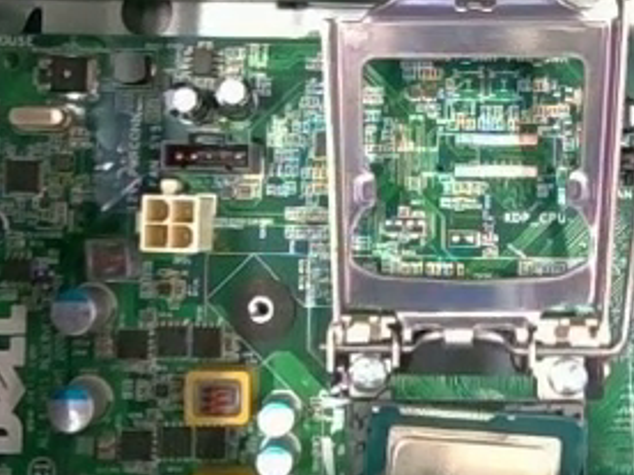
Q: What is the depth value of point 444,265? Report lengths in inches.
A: Approximately 7 inches.
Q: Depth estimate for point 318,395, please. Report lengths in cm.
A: Somewhere near 17 centimetres.
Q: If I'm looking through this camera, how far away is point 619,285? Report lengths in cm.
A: I'd say 16 centimetres.
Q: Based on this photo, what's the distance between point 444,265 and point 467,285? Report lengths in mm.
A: ~7 millimetres
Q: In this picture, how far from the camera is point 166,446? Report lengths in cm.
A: It's roughly 17 centimetres from the lens.
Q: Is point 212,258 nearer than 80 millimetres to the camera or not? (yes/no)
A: no
